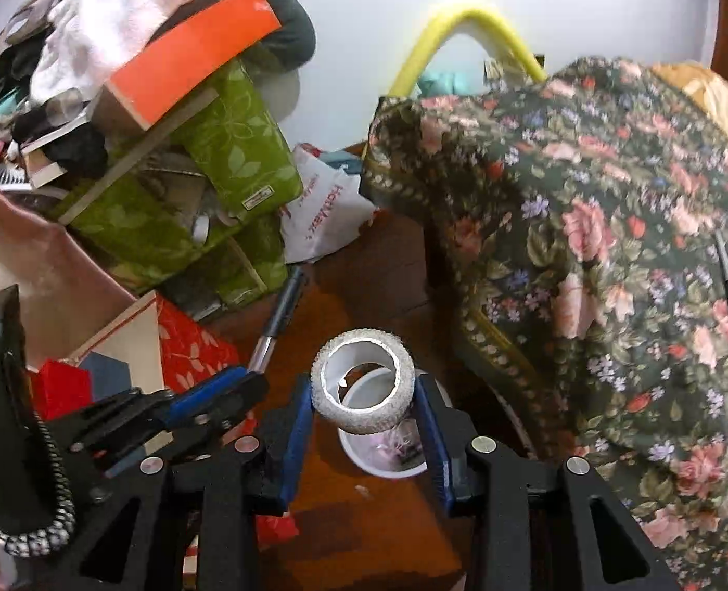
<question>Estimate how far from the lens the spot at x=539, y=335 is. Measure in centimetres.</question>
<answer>28.0</answer>
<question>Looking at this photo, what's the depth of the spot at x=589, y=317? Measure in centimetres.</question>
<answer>22.4</answer>
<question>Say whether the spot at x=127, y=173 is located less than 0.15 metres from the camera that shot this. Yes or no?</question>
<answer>No.</answer>
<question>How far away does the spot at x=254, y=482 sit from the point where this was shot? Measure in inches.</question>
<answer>2.6</answer>
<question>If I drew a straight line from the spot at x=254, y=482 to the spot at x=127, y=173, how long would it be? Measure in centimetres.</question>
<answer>50.4</answer>
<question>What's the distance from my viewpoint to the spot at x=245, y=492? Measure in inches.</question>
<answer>2.3</answer>
